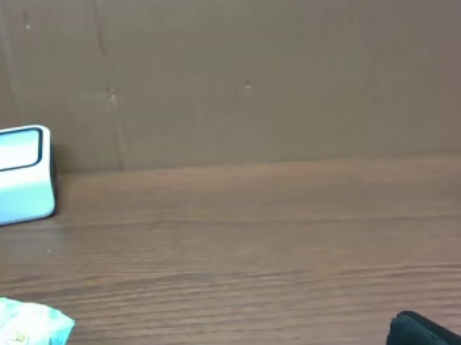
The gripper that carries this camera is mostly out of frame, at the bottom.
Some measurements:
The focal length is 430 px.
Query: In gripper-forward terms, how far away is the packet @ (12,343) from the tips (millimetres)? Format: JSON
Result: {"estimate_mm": 75}
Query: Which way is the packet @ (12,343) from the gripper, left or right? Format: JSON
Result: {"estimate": "left"}
